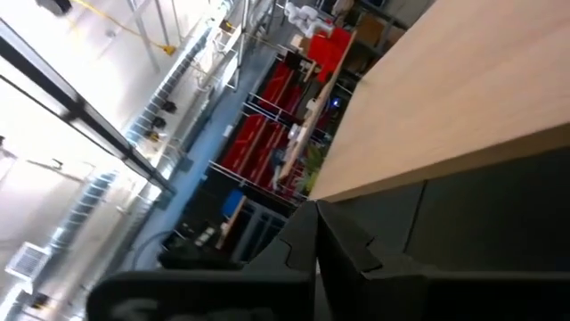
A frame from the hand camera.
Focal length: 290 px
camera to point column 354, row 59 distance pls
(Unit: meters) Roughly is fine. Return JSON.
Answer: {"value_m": 3.6}
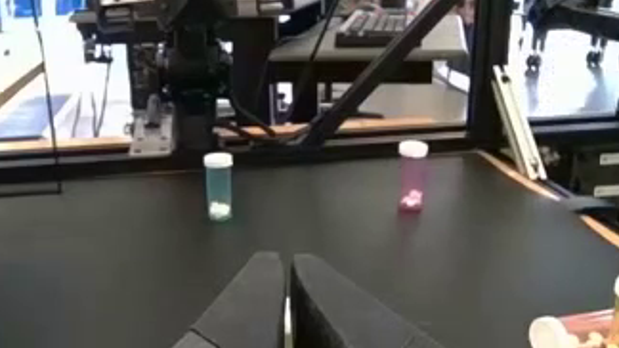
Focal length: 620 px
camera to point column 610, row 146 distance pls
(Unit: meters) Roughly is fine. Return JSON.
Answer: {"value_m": 0.8}
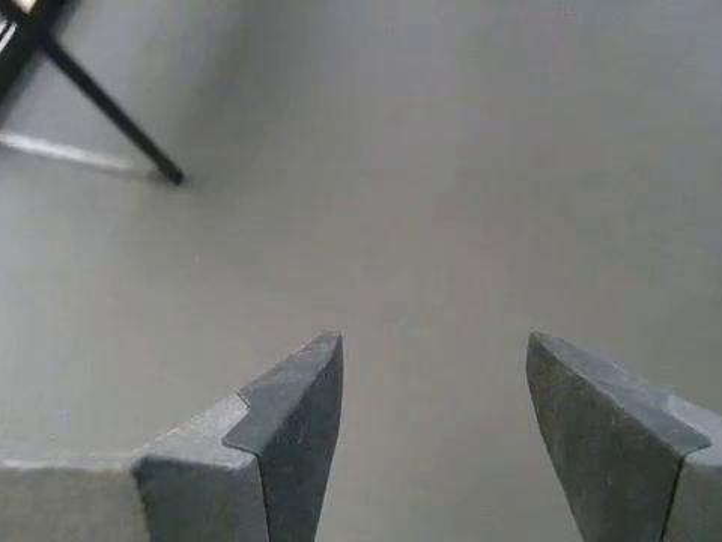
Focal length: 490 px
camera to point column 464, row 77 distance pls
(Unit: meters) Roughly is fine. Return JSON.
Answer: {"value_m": 0.3}
